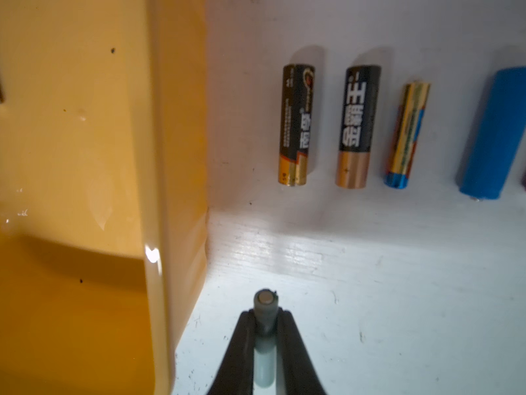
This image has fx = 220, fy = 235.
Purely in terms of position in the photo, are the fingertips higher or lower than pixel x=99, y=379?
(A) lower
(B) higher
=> (B) higher
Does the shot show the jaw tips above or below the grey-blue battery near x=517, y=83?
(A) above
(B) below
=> (B) below
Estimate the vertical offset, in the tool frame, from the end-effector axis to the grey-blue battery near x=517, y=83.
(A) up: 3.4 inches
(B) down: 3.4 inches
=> (A) up: 3.4 inches
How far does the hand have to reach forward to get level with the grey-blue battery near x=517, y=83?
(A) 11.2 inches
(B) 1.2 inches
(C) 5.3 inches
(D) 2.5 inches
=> (B) 1.2 inches
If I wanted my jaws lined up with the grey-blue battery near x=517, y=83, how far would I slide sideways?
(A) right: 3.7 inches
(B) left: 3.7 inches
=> (A) right: 3.7 inches
